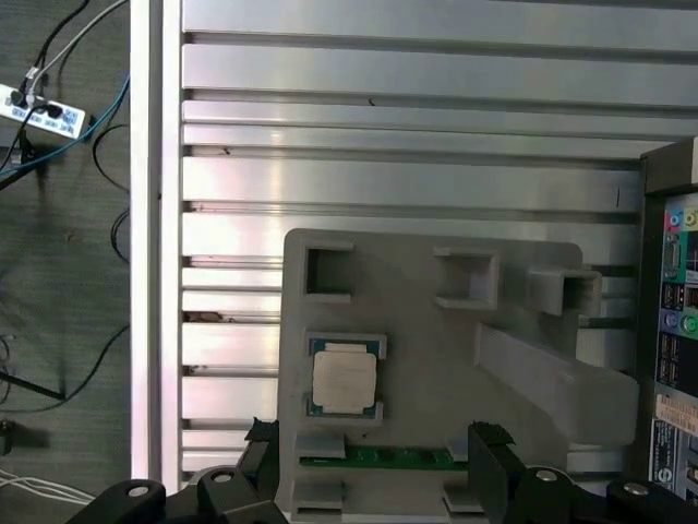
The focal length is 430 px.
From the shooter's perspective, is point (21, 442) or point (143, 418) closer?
point (143, 418)

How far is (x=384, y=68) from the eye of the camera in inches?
12.15

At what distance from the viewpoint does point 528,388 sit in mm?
226

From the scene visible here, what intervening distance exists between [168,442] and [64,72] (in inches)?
45.18

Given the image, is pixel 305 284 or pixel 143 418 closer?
pixel 305 284

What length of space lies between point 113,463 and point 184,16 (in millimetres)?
1209

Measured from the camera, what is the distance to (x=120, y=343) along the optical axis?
1121 mm

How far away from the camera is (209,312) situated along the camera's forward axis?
31.7 centimetres

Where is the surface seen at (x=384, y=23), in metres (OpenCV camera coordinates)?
(0.027, -0.175, 0.307)

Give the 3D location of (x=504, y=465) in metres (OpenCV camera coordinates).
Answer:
(0.042, 0.053, 0.115)

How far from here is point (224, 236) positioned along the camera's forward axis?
0.311 m

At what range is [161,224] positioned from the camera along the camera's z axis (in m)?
0.308

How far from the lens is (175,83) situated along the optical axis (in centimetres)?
30.3

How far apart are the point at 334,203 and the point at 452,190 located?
0.086 meters

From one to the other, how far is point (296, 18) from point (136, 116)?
0.133 m

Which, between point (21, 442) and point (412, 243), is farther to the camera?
point (21, 442)

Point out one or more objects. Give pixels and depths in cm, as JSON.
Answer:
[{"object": "ribbed metal table", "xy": [382, 131], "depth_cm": 31.1}, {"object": "green memory stick", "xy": [377, 456], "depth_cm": 30.1}, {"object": "cpu", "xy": [344, 379], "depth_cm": 29.6}]

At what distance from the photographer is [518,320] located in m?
0.314
